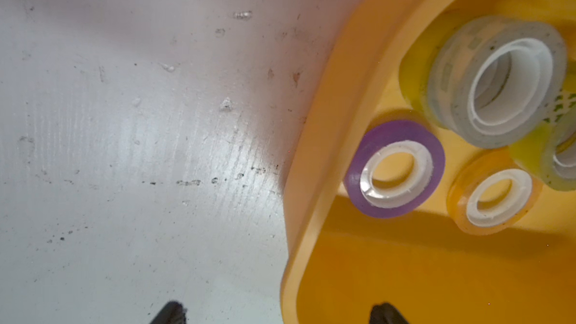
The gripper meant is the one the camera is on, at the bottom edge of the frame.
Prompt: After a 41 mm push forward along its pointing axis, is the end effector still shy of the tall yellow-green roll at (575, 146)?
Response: yes

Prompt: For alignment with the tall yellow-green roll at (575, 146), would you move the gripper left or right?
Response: right

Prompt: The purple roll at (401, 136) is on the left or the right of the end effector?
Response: right

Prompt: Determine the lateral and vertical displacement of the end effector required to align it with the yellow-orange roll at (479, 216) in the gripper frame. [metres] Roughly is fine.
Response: 0.12 to the right; 0.04 down

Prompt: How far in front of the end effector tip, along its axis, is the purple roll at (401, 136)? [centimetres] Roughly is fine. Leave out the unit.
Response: 8

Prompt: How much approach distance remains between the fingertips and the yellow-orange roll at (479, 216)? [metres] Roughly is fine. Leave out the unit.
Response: 0.09

